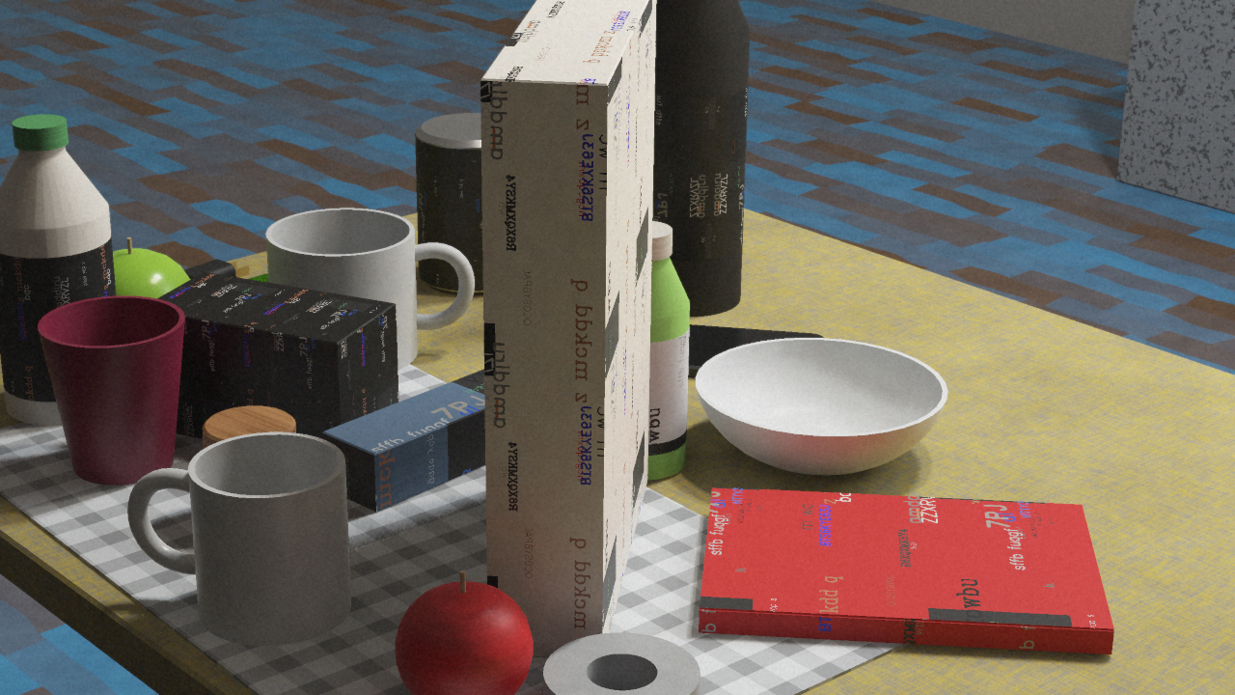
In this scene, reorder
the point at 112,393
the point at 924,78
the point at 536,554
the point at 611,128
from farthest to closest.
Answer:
1. the point at 924,78
2. the point at 112,393
3. the point at 536,554
4. the point at 611,128

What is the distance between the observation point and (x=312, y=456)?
1.05 meters

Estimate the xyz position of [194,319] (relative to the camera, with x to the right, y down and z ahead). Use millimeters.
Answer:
(-238, -15, 1204)

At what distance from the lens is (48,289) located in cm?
121.6

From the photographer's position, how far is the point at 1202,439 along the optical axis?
1.25 m

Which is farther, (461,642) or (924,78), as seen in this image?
(924,78)

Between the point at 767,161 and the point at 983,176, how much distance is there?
1.267 ft

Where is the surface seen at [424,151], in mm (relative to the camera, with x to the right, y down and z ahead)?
(-129, -131, 1431)

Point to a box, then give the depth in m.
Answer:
(567, 307), 0.940 m

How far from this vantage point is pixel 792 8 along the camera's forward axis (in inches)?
196.92

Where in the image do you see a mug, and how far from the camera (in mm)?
[260, 541], 994 mm

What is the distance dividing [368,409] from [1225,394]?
1.721 ft

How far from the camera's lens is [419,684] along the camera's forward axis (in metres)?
0.94

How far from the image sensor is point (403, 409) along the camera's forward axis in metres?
1.19

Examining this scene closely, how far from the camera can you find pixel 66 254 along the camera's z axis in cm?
121.2

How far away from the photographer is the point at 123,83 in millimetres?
4318

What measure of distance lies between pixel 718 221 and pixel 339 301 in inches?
11.49

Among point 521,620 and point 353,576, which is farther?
point 353,576

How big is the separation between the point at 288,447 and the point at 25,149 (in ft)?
0.92
